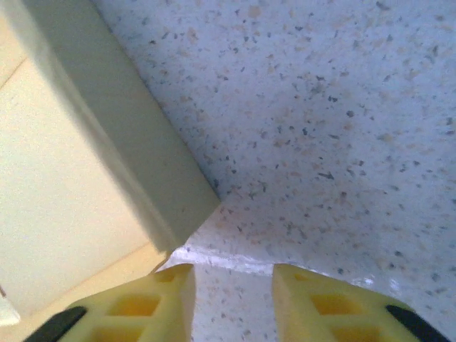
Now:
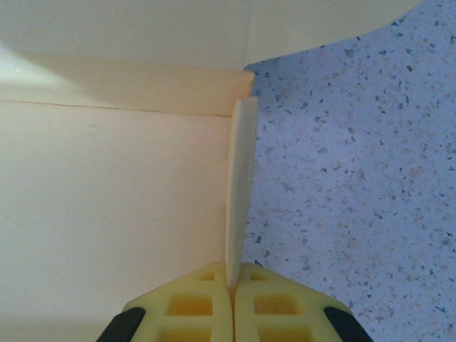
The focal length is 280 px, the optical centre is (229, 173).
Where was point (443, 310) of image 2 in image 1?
[330, 176]
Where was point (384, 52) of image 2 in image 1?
out of view
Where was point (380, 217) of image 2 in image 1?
[226, 78]
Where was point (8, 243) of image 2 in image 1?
out of view
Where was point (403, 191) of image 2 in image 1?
[246, 38]
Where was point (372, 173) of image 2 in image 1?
[203, 28]
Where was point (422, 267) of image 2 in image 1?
[292, 128]
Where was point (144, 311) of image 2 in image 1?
on the gripper
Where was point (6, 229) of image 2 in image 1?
out of view
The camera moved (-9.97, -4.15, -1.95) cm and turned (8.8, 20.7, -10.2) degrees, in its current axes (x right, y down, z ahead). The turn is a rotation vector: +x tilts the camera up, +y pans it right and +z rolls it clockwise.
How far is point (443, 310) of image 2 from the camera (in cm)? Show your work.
Match in image 1: (330, 176)
Lens distortion: small
Without the rotation = (330, 176) rotated by (-8.8, -20.7, 10.2) degrees = (220, 227)
Shift in x = 220 − 443 = -223 px
Pixels from centre = 220 − 229 = -9 px
Depth = (focal length × move right − pixels from centre × move ahead) / shift = (280 × (-9.97) − (-9) × (-1.95)) / (-223) = (-2791.6 − 17.55) / (-223) = -2809.15 / (-223) = 12.6 cm
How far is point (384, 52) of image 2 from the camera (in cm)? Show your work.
Match in image 1: out of view, so can't triangulate
Estimated depth ≈ 11.8 cm
